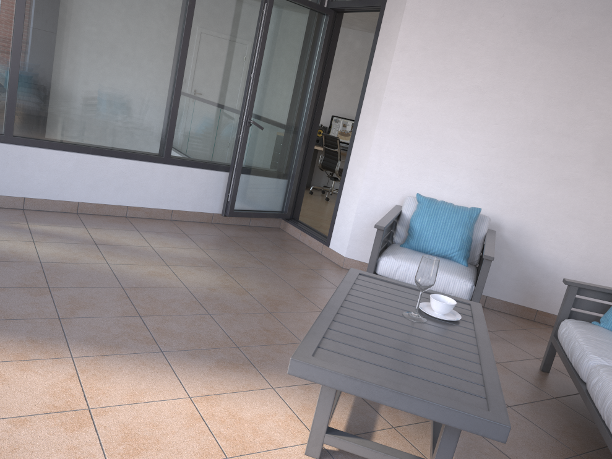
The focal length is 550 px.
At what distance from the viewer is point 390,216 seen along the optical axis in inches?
158

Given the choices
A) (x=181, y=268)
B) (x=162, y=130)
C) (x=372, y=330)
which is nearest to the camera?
(x=372, y=330)

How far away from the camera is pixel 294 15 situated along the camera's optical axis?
483cm

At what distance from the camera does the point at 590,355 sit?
2736 millimetres

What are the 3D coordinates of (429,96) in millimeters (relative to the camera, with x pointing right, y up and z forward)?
(965, 1045, 4293)

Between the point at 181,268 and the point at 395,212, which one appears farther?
the point at 395,212

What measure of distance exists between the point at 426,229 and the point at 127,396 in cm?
249

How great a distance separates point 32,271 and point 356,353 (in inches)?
86.0

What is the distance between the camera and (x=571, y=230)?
421 centimetres

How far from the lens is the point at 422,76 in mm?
4283

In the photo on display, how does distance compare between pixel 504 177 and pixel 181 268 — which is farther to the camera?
pixel 504 177

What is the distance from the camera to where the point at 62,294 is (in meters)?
3.01

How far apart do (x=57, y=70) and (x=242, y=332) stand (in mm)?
2668

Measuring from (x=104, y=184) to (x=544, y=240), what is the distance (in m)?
3.59

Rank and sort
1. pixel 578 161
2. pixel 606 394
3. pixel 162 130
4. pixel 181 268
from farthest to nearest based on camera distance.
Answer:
pixel 162 130 > pixel 578 161 > pixel 181 268 > pixel 606 394

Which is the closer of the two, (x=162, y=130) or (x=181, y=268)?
(x=181, y=268)

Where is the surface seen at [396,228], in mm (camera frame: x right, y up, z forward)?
(702, 7, 4259)

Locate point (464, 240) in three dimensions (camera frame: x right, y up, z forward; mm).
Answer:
(1139, -82, 3940)

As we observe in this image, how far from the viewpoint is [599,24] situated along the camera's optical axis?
394 centimetres

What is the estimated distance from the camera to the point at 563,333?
316 centimetres

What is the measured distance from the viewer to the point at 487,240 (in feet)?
12.8

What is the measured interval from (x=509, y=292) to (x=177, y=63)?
3.35 metres

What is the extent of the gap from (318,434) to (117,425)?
74cm
